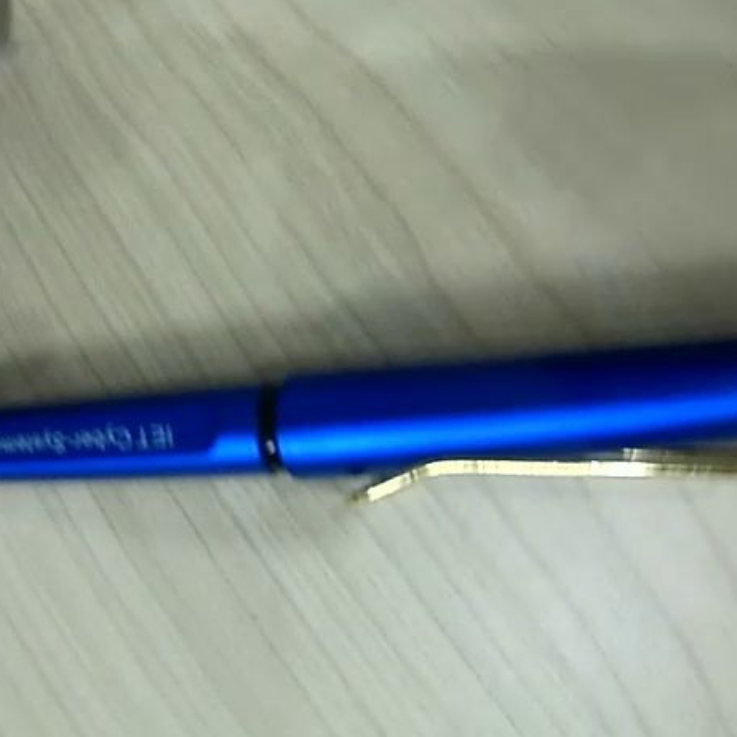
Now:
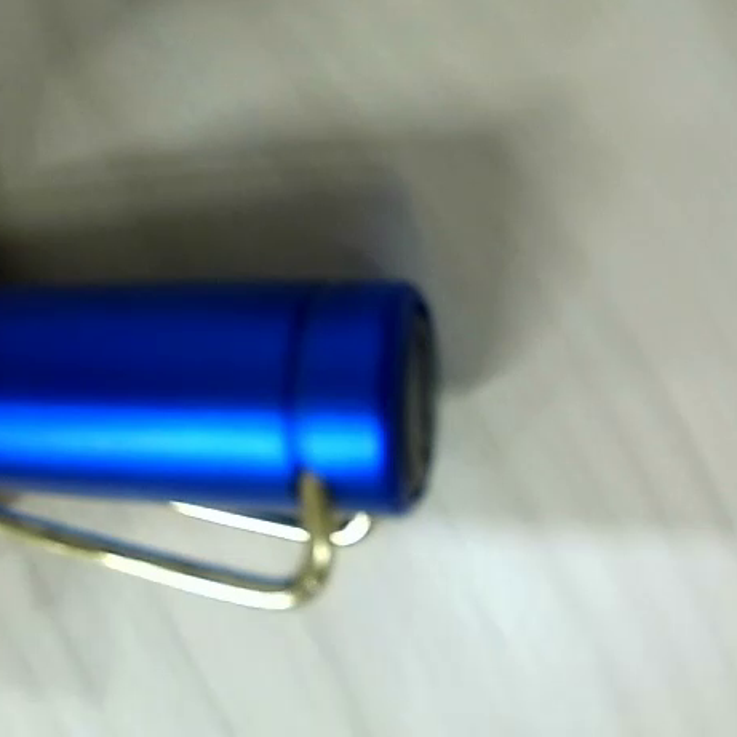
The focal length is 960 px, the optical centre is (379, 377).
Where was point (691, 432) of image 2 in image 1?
out of view
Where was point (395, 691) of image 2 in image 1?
out of view
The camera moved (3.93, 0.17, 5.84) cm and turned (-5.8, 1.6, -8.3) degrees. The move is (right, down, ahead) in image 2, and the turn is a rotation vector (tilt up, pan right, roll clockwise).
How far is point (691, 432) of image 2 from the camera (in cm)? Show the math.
Same point in image 1: out of view, so can't triangulate
Depth ≈ 4.8 cm
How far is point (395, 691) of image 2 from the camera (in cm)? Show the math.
Same point in image 1: out of view, so can't triangulate
Depth ≈ 5.2 cm
